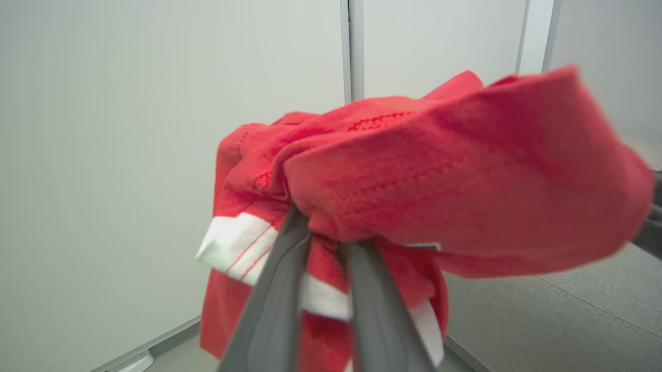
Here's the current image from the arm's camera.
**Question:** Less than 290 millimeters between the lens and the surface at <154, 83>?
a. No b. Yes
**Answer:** a.

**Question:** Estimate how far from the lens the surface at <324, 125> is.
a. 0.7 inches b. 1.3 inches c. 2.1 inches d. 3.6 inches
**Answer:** d.

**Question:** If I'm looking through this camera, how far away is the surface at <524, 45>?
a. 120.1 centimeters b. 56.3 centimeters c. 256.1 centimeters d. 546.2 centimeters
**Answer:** a.

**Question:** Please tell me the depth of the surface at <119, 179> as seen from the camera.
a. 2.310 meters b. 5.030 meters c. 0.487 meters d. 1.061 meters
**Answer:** c.

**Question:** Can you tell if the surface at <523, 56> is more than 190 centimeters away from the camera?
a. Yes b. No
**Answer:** b.

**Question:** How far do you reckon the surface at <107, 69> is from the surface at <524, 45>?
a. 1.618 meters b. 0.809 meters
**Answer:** a.

